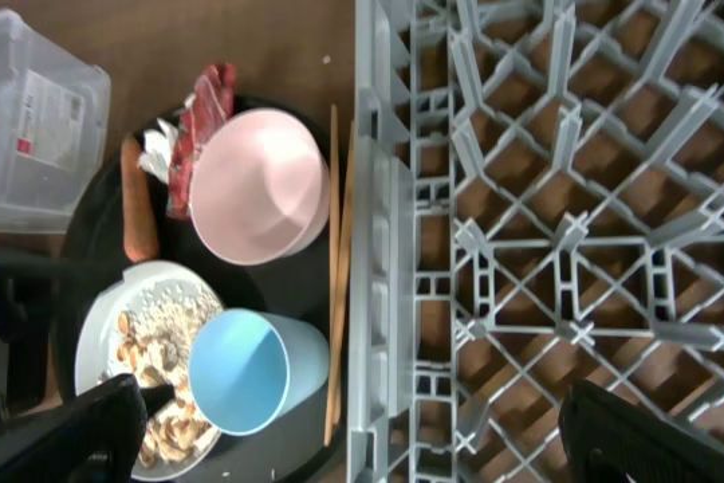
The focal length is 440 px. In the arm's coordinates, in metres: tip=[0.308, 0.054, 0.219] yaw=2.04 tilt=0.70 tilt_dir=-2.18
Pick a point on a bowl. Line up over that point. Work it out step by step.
Bowl: at (259, 193)
Where the gripper would land: (466, 345)
Gap right in the picture ≈ -0.174 m
Gap up in the picture ≈ 0.123 m
Picture right, in the arm's axes = (cos(yaw), sin(yaw)) = (cos(2.04), sin(2.04)) = (-0.452, 0.892)
Picture up, in the arm's axes = (-sin(yaw), cos(yaw)) = (-0.892, -0.452)
Move = gap right × picture right + gap up × picture up = -0.174 × (-0.452, 0.892) + 0.123 × (-0.892, -0.452) = (-0.031, -0.211) m
Target = tip + move = (0.308, 0.054) + (-0.031, -0.211) = (0.277, -0.157) m
Length of the move = √((-0.031)² + (-0.211)²) = 0.213 m
Lined up already (within 0.02 m)? 0.213 ≥ 0.02, so no
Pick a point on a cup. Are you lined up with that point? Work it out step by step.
Cup: at (259, 356)
Where the gripper would land: (466, 345)
Gap right in the picture ≈ -0.146 m
Gap up in the picture ≈ -0.012 m
Picture right, in the arm's axes = (cos(yaw), sin(yaw)) = (cos(2.04), sin(2.04)) = (-0.452, 0.892)
Picture up, in the arm's axes = (-sin(yaw), cos(yaw)) = (-0.892, -0.452)
Move = gap right × picture right + gap up × picture up = -0.146 × (-0.452, 0.892) + (-0.012) × (-0.892, -0.452) = (0.077, -0.125) m
Target = tip + move = (0.308, 0.054) + (0.077, -0.125) = (0.385, -0.071) m
Length of the move = √(0.077² + (-0.125)²) = 0.147 m
Lined up (within 0.02 m)? 0.147 ≥ 0.02, so no
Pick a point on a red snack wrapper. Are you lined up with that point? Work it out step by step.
Red snack wrapper: at (208, 113)
Where the gripper would land: (466, 345)
Gap right in the picture ≈ -0.207 m
Gap up in the picture ≈ 0.189 m
Picture right, in the arm's axes = (cos(yaw), sin(yaw)) = (cos(2.04), sin(2.04)) = (-0.452, 0.892)
Picture up, in the arm's axes = (-sin(yaw), cos(yaw)) = (-0.892, -0.452)
Move = gap right × picture right + gap up × picture up = -0.207 × (-0.452, 0.892) + 0.189 × (-0.892, -0.452) = (-0.075, -0.270) m
Target = tip + move = (0.308, 0.054) + (-0.075, -0.270) = (0.233, -0.216) m
Length of the move = √((-0.075)² + (-0.270)²) = 0.280 m
Lined up (within 0.02 m)? 0.280 ≥ 0.02, so no
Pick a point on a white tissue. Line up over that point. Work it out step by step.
White tissue: at (154, 160)
Where the gripper would land: (466, 345)
Gap right in the picture ≈ -0.282 m
Gap up in the picture ≈ 0.162 m
Picture right, in the arm's axes = (cos(yaw), sin(yaw)) = (cos(2.04), sin(2.04)) = (-0.452, 0.892)
Picture up, in the arm's axes = (-sin(yaw), cos(yaw)) = (-0.892, -0.452)
Move = gap right × picture right + gap up × picture up = -0.282 × (-0.452, 0.892) + 0.162 × (-0.892, -0.452) = (-0.017, -0.325) m
Target = tip + move = (0.308, 0.054) + (-0.017, -0.325) = (0.291, -0.271) m
Length of the move = √((-0.017)² + (-0.325)²) = 0.325 m
Lined up already (within 0.02 m)? 0.325 ≥ 0.02, so no
